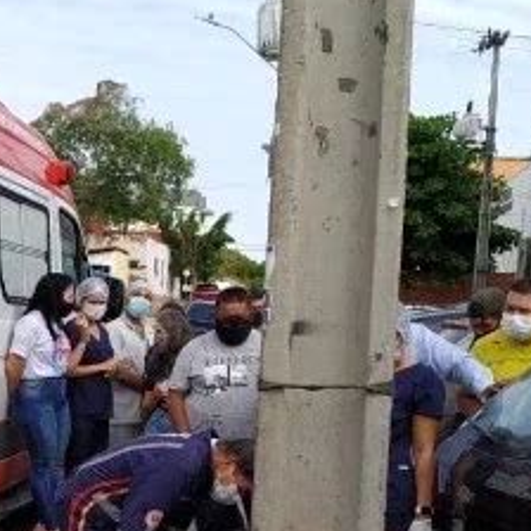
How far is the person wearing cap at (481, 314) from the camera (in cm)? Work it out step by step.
Opposite edges: (483, 288), (472, 347)
True size: about 33.1 cm
Apparent size = sqrt((483 - 472)^2 + (347 - 288)^2) = 60 px
Focal length: about 1300 px
Depth = focal length * true size / apparent size = 1300 * 33.1 / 60 = 717.2 cm
